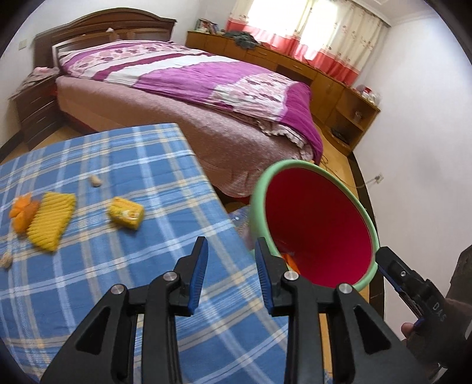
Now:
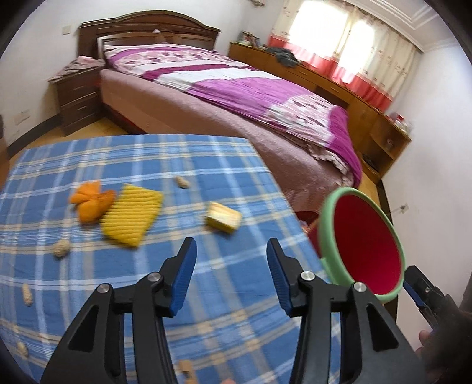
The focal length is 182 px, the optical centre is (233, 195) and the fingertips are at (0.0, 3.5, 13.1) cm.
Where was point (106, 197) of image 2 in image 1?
[30, 207]
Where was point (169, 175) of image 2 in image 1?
[86, 176]
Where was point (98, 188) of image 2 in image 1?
[29, 199]
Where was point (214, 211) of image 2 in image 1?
[116, 206]
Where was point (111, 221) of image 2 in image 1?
[34, 229]
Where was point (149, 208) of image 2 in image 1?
[62, 212]
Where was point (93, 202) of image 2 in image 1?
[21, 214]
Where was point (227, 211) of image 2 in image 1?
[129, 205]
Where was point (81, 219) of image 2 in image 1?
[16, 231]
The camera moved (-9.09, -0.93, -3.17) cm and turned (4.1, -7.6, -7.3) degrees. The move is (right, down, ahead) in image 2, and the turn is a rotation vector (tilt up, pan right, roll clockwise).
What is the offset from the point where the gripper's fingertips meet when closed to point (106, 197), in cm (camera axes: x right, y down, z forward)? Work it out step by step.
Same point in image 1: (30, 207)
Lens distortion: too large to triangulate
Estimated depth ≈ 18.3 cm
Right of the camera ≈ -15.5 cm
Down from the camera ≈ 0.3 cm
From the fingertips = (right, down, depth) - fingertips = (-15.5, 0.3, 18.3) - (0.0, 3.5, 13.1) = (-15.5, -3.2, 5.2) cm
Between the fingers? no
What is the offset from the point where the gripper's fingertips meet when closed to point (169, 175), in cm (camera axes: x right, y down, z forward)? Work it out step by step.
Same point in image 1: (86, 176)
Lens distortion: too large to triangulate
Estimated depth ≈ 26.8 cm
Right of the camera ≈ -10.0 cm
Down from the camera ≈ -3.1 cm
From the fingertips = (right, down, depth) - fingertips = (-10.0, -3.1, 26.8) - (0.0, 3.5, 13.1) = (-10.0, -6.6, 13.7) cm
Between the fingers? no
